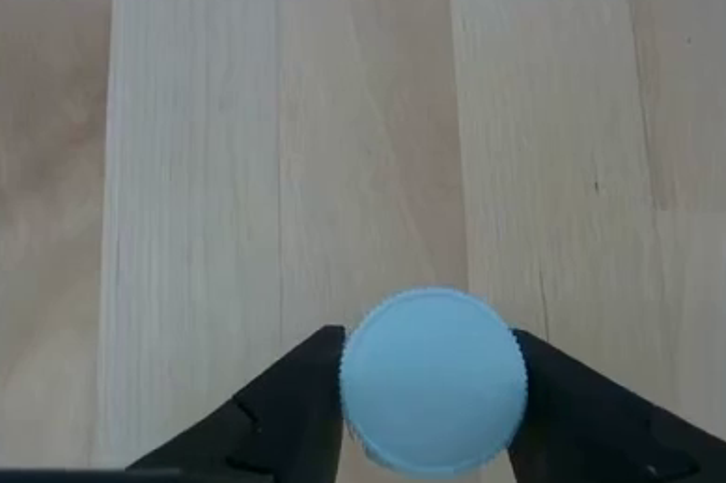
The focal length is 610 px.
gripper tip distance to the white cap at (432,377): 0.7 inches
